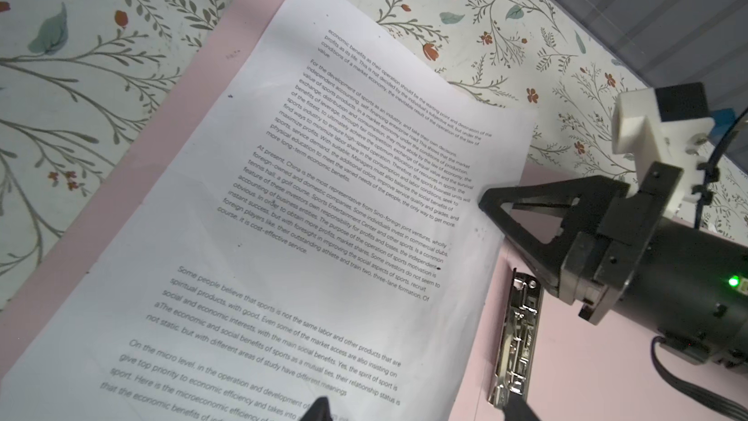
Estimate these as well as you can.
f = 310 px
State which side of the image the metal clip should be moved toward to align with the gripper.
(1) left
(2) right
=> (1) left
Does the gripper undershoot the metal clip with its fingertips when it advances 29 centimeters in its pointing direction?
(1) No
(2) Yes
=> (1) No
